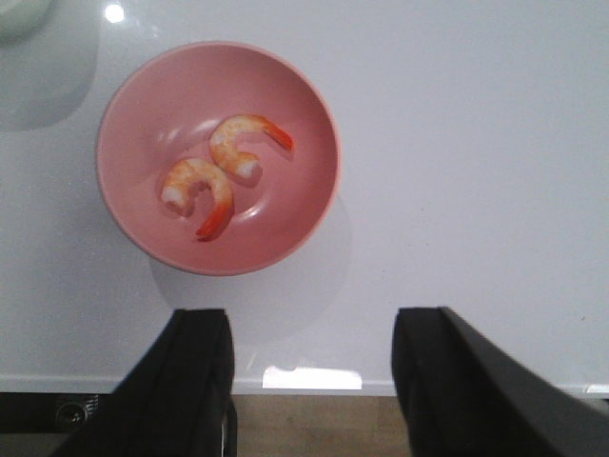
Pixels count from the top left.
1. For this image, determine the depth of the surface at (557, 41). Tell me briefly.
About 38.9 cm from the camera.
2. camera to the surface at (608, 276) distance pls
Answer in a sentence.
It's roughly 36.0 cm from the lens.
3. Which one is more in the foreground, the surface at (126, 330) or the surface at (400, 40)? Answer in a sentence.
The surface at (126, 330) is nearer.
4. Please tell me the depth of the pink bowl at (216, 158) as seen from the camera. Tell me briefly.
Roughly 32.2 cm.
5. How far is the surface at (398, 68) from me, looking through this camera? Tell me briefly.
36.4 cm from the camera.
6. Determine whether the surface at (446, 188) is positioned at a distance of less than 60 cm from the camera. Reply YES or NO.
YES
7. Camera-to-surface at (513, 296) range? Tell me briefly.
Approximately 34.6 cm.
